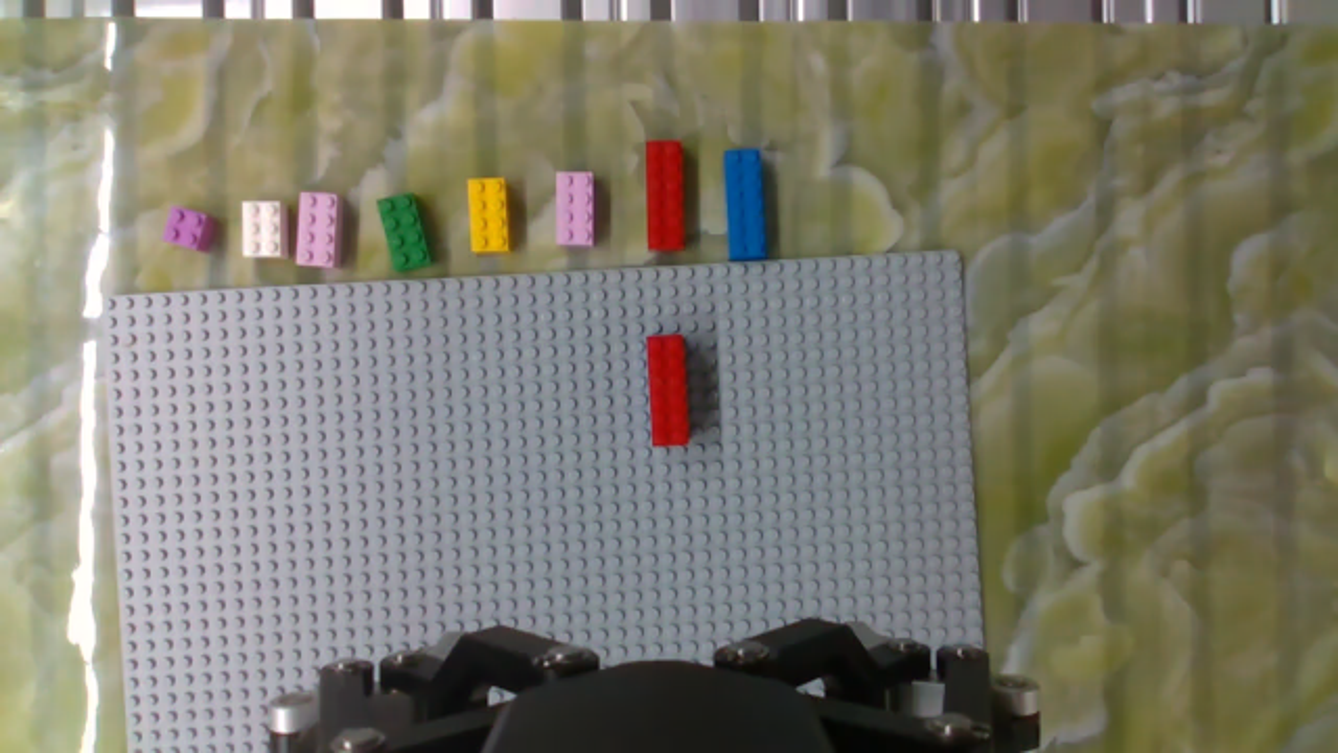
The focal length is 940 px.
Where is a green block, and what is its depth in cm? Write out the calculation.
Position in the image: (402, 220)
Endpoints: (395, 197), (413, 268)
Apparent span = √((413 - 395)² + (268 - 197)²) = 73 px
Actual span ≈ 3.2 cm
Distance from the camera = focal length · actual span / apparent span = 940 · 3.2 / 73 = 41.2 cm
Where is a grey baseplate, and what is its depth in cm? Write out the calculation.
Position in the image: (398, 482)
Endpoints: (117, 527), (971, 478)
Apparent span = √((971 - 117)² + (527 - 478)²) = 855 px
Actual span ≈ 37.8 cm
Distance from the camera = focal length · actual span / apparent span = 940 · 37.8 / 855 = 41.6 cm
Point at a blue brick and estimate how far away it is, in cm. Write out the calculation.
Position in the image: (745, 206)
Endpoints: (742, 149), (748, 259)
Apparent span = √((748 - 742)² + (259 - 149)²) = 110 px
Actual span ≈ 4.9 cm
Distance from the camera = focal length · actual span / apparent span = 940 · 4.9 / 110 = 41.9 cm
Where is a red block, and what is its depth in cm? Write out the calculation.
Position in the image: (665, 352)
Endpoints: (665, 335), (670, 443)
Apparent span = √((670 - 665)² + (443 - 335)²) = 108 px
Actual span ≈ 4.7 cm
Distance from the camera = focal length · actual span / apparent span = 940 · 4.7 / 108 = 40.9 cm
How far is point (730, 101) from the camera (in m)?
0.426
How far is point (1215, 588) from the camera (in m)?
0.430
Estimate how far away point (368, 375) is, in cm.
41.8
